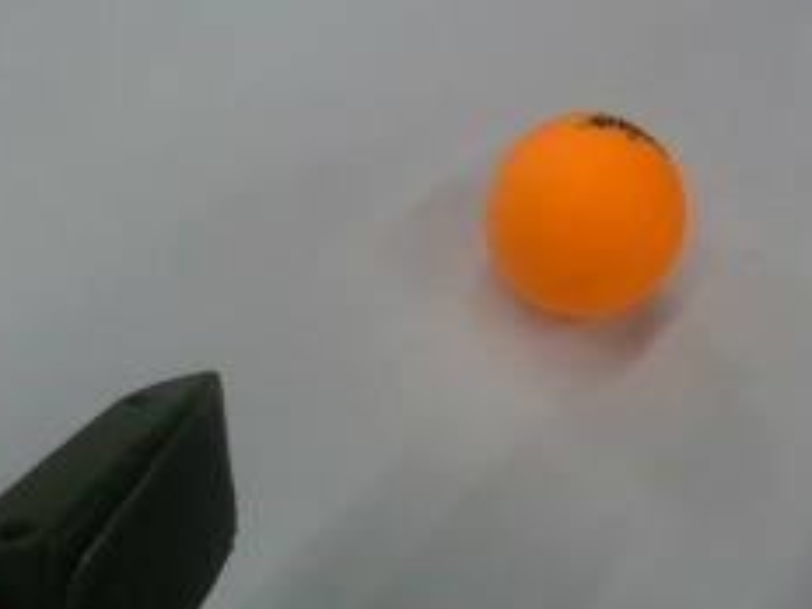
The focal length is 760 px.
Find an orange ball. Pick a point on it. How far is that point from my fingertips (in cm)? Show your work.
Where the fingertips would meet: at (537, 411), depth ≈ 11.4 cm
Orange ball: at (582, 211), depth ≈ 13.6 cm
Ahead = object depth - fingertip depth = 13.6 - 11.4 = 2.2 cm
Right of the fingertips ≈ 1.0 cm
Down from the fingertips ≈ -3.4 cm
Straight-line distance = √(ahead² + right² + down²) = √(2.2² + 1.0² + (-3.4)²) = 4.2 cm
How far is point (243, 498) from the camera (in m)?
0.134
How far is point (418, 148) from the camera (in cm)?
18.8
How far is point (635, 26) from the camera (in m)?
0.229
